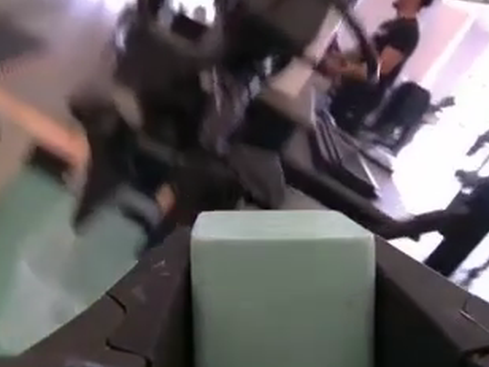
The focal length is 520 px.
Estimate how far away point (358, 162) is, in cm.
116.1
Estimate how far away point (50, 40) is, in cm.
367.4
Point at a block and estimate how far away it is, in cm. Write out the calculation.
Pixel: (281, 305)
Edge pixels: (192, 316), (373, 316)
Size in pixels = 373 - 192 = 181 px
Physical size: about 2.9 cm
Depth = focal length * physical size / size in pixels = 520 * 2.9 / 181 = 8.3 cm
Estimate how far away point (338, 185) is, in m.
1.033
